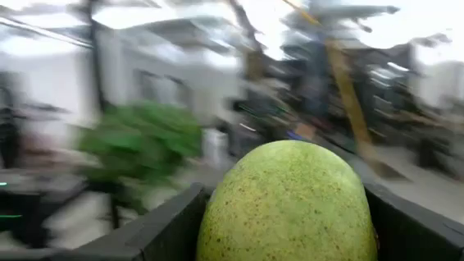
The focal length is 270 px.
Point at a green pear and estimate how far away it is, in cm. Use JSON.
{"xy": [286, 220], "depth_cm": 7.4}
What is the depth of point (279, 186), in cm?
7.9
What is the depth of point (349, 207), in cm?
7.9
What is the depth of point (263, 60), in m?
4.156
